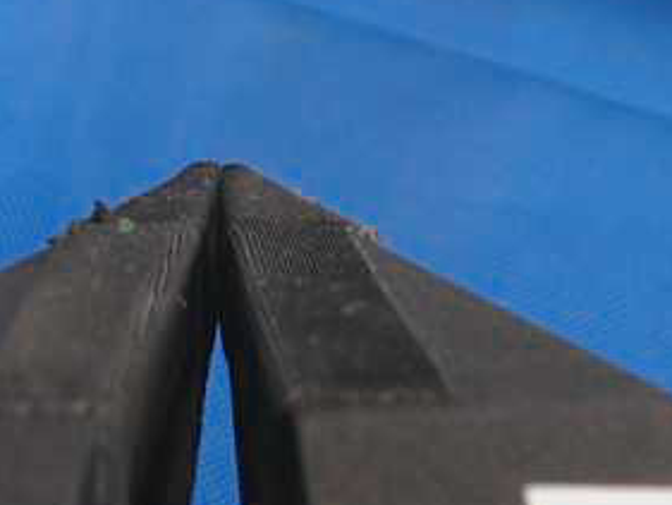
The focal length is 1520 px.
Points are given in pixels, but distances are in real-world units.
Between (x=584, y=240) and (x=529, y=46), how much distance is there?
0.151 ft

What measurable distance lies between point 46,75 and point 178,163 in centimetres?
3.2

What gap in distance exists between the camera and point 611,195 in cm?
28.2

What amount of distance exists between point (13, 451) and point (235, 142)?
0.21 metres

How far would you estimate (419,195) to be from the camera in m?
0.28

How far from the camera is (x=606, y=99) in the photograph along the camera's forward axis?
296 millimetres

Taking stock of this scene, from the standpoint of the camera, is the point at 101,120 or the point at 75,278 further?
the point at 101,120

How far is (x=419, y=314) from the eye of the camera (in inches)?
3.81

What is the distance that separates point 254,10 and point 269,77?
0.02m

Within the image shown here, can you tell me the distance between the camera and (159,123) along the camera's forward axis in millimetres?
277

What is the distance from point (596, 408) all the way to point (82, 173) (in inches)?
7.95

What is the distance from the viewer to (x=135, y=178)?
27.0 cm

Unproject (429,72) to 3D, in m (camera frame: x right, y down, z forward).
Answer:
(0.018, -0.034, 0.293)

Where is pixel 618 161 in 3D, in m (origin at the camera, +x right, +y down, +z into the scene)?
(0.052, -0.017, 0.287)

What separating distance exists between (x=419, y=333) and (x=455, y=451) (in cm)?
2.0

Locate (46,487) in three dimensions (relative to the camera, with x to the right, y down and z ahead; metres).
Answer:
(-0.013, 0.011, 0.069)

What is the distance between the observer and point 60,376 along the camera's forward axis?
8.3 centimetres

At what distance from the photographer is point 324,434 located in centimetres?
7.4

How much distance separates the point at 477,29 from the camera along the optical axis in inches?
11.87
